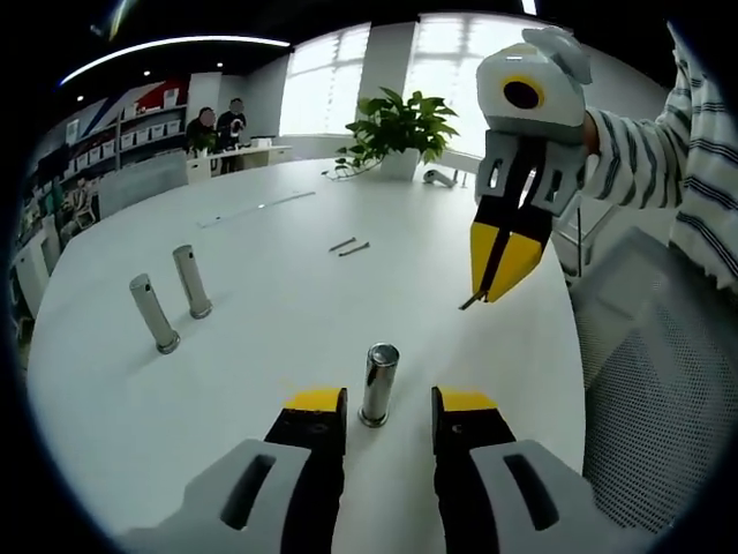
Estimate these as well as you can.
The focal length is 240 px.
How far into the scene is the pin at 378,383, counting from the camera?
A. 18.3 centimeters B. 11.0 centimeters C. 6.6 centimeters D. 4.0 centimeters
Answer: B
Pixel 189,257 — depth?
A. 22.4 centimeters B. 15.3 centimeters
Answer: B
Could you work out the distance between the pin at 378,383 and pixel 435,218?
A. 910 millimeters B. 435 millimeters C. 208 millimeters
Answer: B
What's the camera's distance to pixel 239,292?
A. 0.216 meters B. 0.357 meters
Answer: A
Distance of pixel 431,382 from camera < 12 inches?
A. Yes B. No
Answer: A
